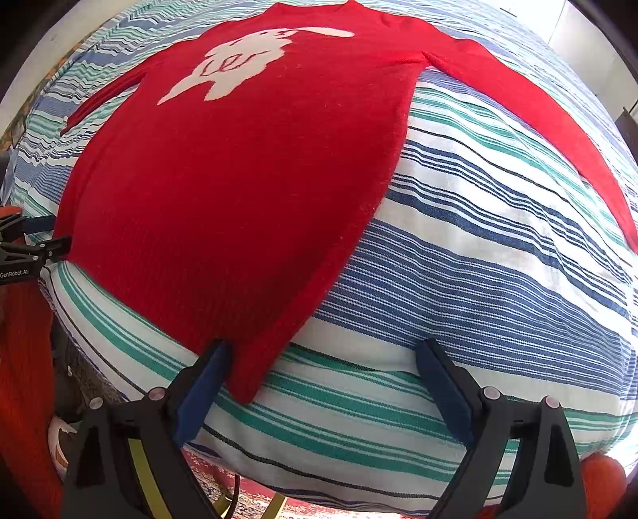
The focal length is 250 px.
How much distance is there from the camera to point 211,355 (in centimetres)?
8.6

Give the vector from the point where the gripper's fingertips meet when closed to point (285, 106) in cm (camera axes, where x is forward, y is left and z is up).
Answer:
(1.0, 2.6, 15.0)

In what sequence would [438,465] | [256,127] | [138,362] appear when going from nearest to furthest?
1. [438,465]
2. [138,362]
3. [256,127]

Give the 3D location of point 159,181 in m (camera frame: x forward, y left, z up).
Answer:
(0.130, 0.109, 0.061)

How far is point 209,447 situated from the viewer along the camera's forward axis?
0.085 m

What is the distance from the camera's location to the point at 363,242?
0.359 feet

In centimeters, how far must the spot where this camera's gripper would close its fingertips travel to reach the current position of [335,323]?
3.3

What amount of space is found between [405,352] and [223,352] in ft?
0.251

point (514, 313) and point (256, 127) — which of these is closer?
point (514, 313)

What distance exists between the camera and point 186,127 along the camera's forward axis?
144 mm

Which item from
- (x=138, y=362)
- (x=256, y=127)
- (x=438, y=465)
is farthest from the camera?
(x=256, y=127)

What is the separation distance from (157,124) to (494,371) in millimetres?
297

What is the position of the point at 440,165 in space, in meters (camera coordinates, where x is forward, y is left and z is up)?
(0.120, -0.068, 0.062)

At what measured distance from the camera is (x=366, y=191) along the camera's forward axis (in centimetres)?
11.6

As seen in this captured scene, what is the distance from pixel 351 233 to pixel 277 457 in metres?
0.107

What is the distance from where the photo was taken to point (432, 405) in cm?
8.7

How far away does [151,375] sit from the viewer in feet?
0.317

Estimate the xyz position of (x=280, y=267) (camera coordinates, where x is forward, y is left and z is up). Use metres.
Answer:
(0.107, 0.018, 0.002)

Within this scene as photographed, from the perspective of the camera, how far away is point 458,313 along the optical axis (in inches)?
3.85

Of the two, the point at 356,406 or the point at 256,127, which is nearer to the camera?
the point at 356,406

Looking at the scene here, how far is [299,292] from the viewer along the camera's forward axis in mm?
104

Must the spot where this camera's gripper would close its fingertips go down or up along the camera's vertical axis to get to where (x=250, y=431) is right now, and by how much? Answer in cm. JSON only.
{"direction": "down", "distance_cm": 3.3}

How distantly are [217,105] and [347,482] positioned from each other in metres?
0.255

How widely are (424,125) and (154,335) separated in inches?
8.03

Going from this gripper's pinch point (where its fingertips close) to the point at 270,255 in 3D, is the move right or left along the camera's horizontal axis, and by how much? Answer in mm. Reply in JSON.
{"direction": "left", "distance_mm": 24}

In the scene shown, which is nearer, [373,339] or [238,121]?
[373,339]

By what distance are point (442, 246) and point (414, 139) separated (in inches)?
2.81
